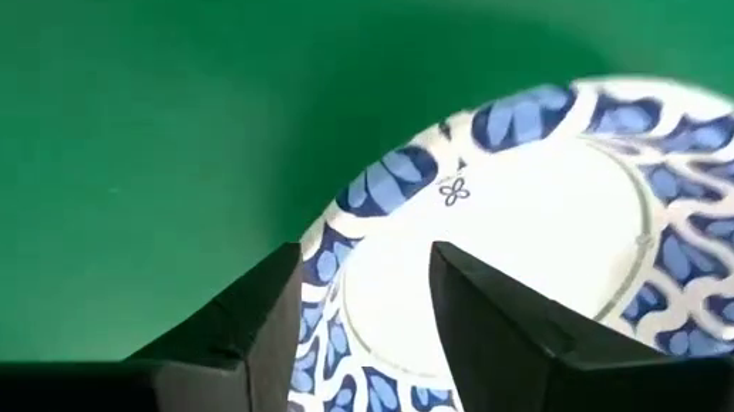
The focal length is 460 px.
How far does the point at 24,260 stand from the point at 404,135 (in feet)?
0.55

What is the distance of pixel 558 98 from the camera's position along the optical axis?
112 millimetres

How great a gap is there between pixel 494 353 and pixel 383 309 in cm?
9.5

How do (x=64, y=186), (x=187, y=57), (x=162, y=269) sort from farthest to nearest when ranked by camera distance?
(x=162, y=269) > (x=64, y=186) > (x=187, y=57)

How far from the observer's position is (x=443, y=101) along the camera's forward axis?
16.7 cm

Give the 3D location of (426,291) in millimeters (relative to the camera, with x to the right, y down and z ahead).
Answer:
(21, 32, 174)

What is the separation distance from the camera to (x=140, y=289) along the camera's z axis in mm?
200

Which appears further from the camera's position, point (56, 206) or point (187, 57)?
point (56, 206)

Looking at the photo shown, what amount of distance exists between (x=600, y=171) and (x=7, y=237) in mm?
227

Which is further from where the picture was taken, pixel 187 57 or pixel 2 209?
pixel 2 209

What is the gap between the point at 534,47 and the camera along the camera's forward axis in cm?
16.0

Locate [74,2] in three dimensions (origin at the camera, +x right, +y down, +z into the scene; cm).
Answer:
(-9.0, -6.3, 13.3)

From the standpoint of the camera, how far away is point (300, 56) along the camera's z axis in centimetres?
15.2

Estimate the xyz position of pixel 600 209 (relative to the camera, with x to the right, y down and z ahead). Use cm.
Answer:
(8.3, 0.1, 17.0)

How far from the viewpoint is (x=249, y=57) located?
150mm

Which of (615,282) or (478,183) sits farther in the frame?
(615,282)

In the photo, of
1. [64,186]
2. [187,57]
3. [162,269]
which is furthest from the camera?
[162,269]

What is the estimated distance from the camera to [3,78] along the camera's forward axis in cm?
14.3

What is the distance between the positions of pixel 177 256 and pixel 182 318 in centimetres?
3.9

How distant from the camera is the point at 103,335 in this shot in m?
0.21

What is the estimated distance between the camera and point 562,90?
0.370ft

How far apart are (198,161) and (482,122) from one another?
107mm

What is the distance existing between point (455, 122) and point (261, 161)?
8.5 centimetres
